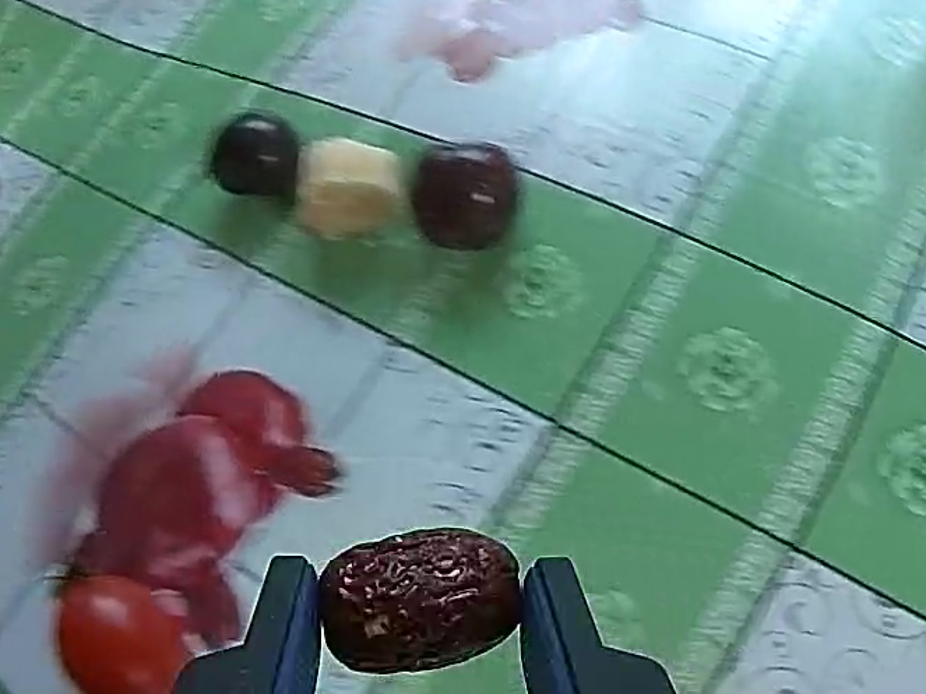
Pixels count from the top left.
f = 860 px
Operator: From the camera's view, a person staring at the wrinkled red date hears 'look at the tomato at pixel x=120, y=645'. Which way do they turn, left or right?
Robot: left
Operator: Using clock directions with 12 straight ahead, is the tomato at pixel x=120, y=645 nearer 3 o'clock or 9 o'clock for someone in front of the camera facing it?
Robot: 3 o'clock
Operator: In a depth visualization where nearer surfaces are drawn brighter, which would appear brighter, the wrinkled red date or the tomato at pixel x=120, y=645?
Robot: the wrinkled red date
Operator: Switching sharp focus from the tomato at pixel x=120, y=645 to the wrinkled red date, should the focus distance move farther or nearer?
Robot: nearer
